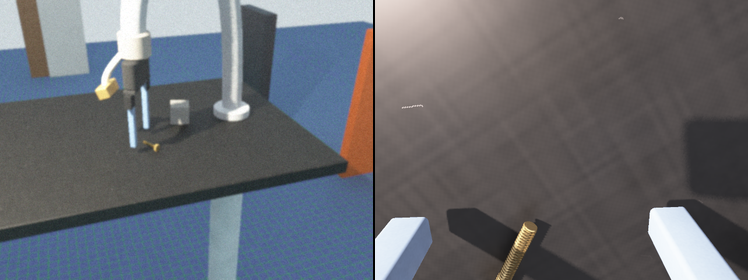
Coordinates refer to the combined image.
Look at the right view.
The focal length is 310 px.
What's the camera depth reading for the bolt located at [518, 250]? 118 mm
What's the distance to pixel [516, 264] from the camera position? 120 mm
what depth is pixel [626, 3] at 100 mm
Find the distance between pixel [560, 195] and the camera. 122 mm
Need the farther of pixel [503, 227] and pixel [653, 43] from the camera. Pixel [503, 227]
